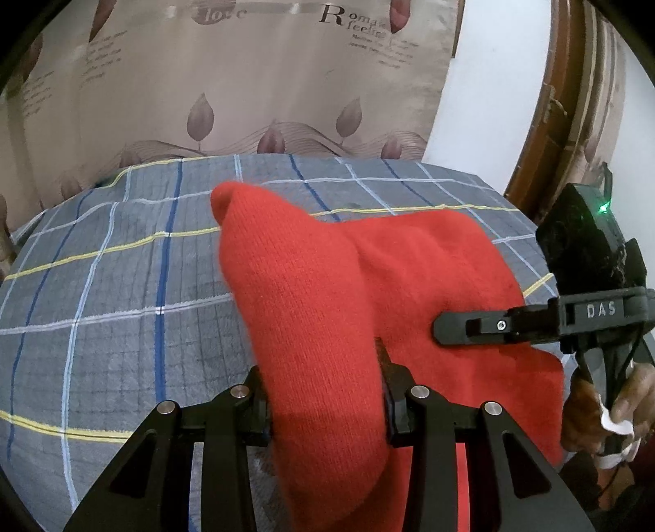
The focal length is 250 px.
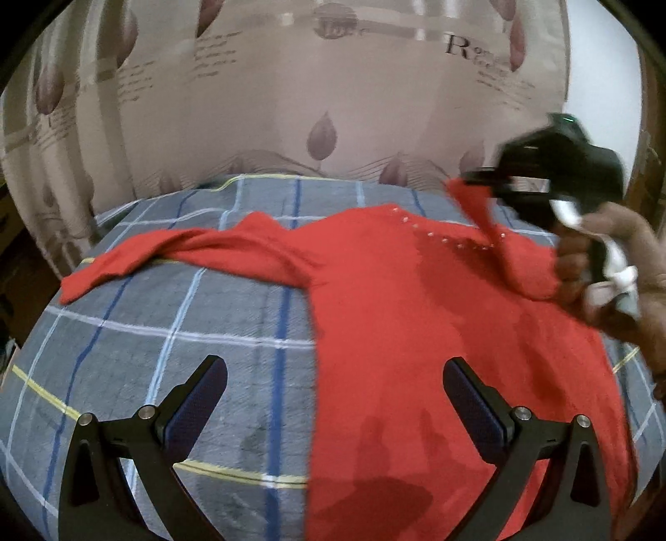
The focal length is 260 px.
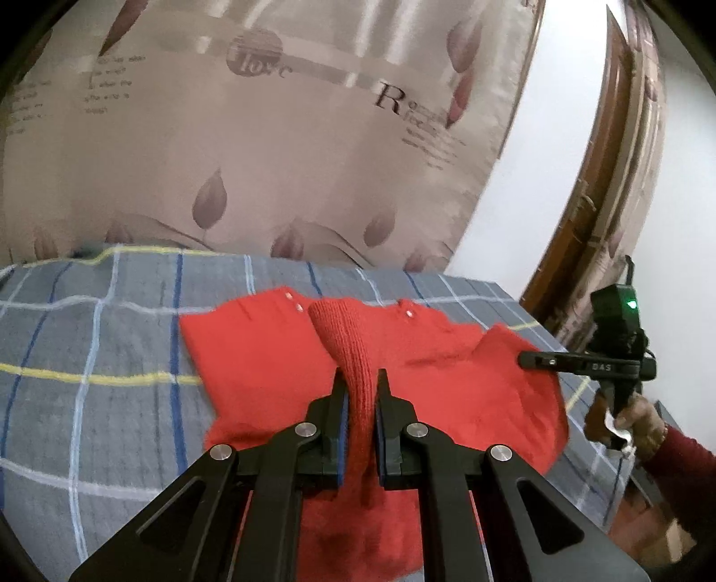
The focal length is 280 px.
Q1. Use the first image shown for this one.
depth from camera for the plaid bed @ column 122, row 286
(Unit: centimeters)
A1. around 18.9 centimeters

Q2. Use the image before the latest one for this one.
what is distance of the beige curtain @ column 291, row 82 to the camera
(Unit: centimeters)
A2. around 32.1 centimeters

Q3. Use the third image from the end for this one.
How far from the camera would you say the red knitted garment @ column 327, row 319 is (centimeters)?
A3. around 8.5 centimeters

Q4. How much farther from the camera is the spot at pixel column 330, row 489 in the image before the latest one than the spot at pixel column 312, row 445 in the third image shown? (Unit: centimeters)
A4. 4.0 centimeters

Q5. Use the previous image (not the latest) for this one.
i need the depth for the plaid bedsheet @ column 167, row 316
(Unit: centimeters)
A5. around 21.0 centimeters

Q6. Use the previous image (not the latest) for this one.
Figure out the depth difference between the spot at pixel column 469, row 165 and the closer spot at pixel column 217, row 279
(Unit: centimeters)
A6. around 15.1 centimeters

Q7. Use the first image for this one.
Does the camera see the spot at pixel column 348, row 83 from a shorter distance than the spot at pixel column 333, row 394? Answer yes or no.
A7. no

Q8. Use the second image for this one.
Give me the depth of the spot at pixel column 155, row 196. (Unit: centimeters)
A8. around 43.2 centimeters

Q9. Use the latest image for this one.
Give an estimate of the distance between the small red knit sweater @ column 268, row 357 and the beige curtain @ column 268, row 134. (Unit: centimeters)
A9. around 29.2 centimeters

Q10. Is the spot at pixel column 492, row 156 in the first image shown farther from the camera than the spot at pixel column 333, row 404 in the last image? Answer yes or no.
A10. yes

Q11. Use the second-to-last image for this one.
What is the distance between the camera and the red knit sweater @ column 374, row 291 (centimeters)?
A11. around 23.6 centimeters

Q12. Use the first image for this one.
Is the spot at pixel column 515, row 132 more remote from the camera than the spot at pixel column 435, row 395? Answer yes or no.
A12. yes

